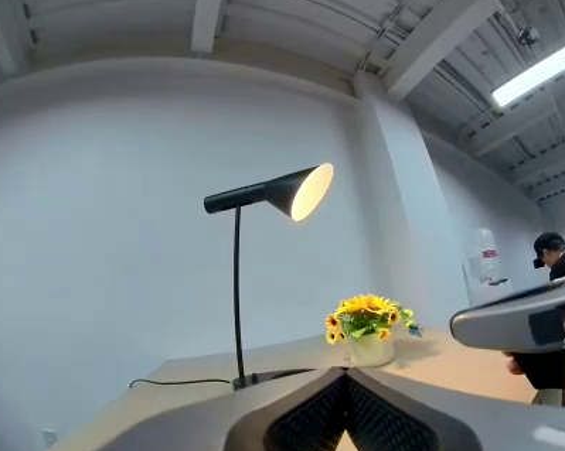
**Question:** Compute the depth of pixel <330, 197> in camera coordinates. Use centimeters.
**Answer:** 142.5 centimeters

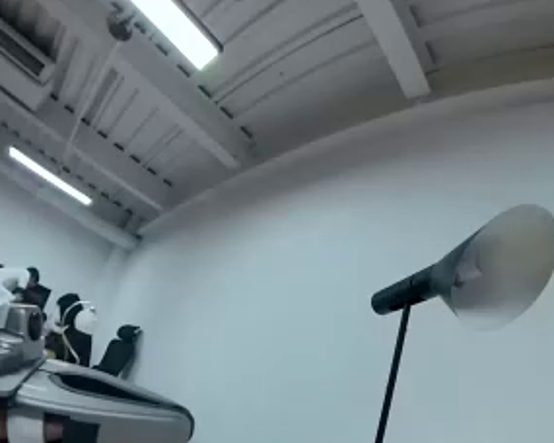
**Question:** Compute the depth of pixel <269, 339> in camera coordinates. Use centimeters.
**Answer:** 146.3 centimeters

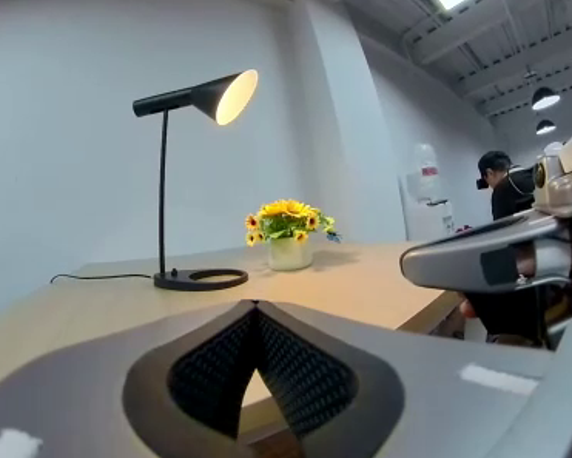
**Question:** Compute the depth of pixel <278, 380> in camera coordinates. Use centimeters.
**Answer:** 9.3 centimeters

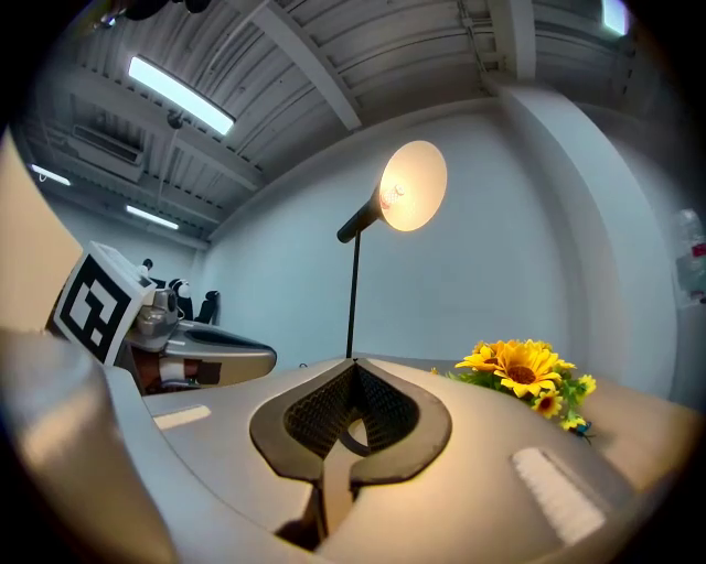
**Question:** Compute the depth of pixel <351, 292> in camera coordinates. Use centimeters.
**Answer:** 38.7 centimeters

